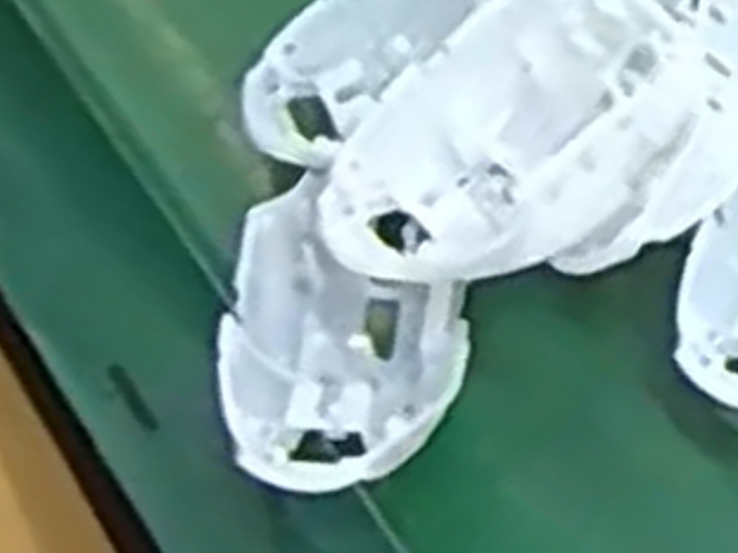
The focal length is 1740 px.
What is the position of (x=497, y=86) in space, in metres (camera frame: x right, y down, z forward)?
(0.038, -0.056, 0.513)

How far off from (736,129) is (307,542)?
172 millimetres

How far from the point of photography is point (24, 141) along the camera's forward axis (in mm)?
576

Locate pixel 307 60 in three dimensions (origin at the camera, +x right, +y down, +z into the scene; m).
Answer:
(-0.019, -0.068, 0.556)

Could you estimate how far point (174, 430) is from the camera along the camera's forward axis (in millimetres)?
519

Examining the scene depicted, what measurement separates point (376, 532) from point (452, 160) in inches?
4.32

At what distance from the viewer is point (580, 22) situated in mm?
506

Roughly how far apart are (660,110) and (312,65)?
0.128 metres

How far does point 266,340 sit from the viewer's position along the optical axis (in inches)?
20.10

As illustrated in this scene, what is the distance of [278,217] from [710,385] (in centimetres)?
14.1

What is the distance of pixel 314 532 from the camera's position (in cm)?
50.2

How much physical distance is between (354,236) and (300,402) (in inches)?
1.94

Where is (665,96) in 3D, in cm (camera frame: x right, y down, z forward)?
(8.2, -5.0, 48.0)

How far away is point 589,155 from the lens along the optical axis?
47.0 centimetres

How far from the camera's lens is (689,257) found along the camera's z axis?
48.8 cm

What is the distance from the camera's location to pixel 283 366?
1.674 ft

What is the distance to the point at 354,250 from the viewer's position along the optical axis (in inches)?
19.42
